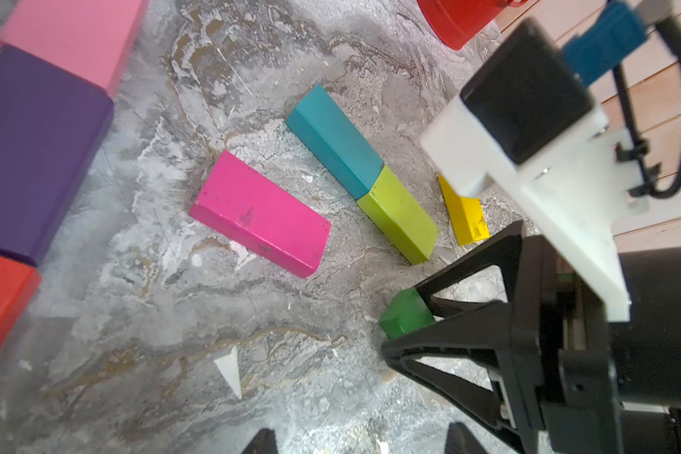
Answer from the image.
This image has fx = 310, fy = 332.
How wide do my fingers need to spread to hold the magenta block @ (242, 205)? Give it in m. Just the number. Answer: 0.03
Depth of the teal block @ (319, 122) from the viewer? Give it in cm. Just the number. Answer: 17
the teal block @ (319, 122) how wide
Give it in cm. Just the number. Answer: 3
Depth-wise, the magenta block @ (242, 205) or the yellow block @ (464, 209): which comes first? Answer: magenta block
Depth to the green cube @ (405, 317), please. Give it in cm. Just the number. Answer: 18
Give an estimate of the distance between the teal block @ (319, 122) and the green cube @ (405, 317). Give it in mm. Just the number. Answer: 113
